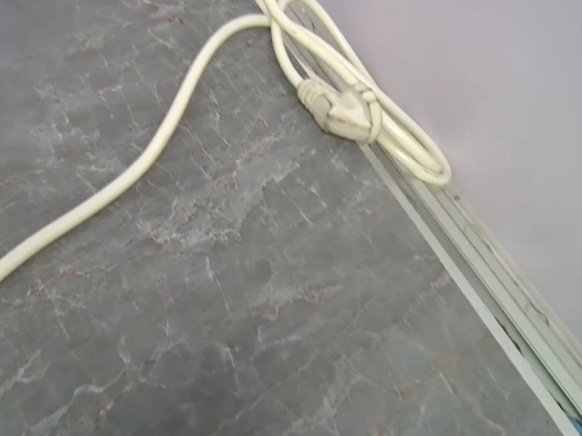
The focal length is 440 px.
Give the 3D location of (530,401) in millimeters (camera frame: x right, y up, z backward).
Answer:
(114, -83, -219)

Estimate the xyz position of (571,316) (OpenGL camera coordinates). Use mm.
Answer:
(161, -54, -269)

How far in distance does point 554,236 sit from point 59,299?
0.269 m

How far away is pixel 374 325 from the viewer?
221mm

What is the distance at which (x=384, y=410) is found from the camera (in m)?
0.200

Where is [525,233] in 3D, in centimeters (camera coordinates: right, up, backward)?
(14.0, -1.0, -28.2)

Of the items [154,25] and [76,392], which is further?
[154,25]

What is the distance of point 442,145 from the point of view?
12.34 inches

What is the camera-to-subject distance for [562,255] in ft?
0.877

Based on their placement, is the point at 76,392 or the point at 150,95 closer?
the point at 76,392

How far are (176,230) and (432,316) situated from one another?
0.138 metres

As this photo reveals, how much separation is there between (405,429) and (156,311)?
4.86 inches

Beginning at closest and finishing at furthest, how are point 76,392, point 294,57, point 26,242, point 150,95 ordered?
point 76,392, point 26,242, point 150,95, point 294,57

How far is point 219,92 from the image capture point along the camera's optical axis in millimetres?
283

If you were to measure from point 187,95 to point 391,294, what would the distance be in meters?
0.156

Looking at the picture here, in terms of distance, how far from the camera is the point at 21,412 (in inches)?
6.42

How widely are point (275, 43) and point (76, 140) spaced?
0.473 ft

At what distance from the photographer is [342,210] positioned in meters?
0.255

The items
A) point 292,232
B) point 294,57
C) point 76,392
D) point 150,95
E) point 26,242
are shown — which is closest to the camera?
point 76,392

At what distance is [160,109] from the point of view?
26.5cm

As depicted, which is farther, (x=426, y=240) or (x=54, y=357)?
(x=426, y=240)

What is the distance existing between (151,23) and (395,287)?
0.232 meters

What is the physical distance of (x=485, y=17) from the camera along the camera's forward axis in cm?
27.4
